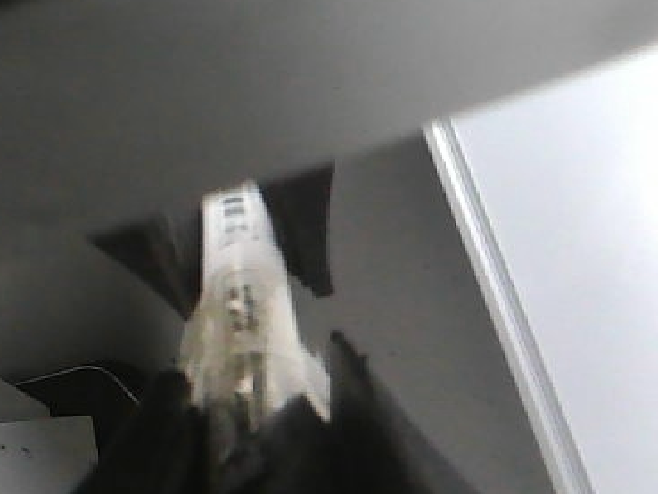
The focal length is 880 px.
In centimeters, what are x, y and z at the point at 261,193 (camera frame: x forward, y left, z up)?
(15.3, 1.2, 0.9)

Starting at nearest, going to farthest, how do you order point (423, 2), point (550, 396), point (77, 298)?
point (423, 2) < point (550, 396) < point (77, 298)

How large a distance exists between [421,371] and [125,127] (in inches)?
38.74

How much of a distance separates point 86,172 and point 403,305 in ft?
3.268

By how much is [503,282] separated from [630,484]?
3.54 inches

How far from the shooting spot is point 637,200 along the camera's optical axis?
320mm

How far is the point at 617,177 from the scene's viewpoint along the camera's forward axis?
0.325 metres

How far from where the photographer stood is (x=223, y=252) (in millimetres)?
152

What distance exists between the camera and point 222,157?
0.357 feet

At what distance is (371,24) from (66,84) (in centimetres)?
3.1

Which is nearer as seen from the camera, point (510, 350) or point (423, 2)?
point (423, 2)

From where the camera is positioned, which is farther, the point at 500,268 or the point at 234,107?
the point at 500,268

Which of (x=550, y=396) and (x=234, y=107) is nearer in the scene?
(x=234, y=107)

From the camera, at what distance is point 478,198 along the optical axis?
0.389 m

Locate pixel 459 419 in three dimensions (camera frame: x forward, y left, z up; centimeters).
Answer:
(103.5, -14.7, -19.6)

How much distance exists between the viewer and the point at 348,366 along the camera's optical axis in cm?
10.8

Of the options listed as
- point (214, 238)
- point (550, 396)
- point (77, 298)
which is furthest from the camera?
point (77, 298)

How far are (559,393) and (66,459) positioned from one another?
0.564 m

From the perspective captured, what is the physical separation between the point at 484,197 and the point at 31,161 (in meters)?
0.305

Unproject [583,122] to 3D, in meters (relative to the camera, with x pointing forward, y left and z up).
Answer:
(0.337, -0.095, 0.047)

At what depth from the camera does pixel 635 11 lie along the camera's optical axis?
14.0 cm

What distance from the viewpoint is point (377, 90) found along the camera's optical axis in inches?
3.96

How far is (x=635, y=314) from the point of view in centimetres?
32.5
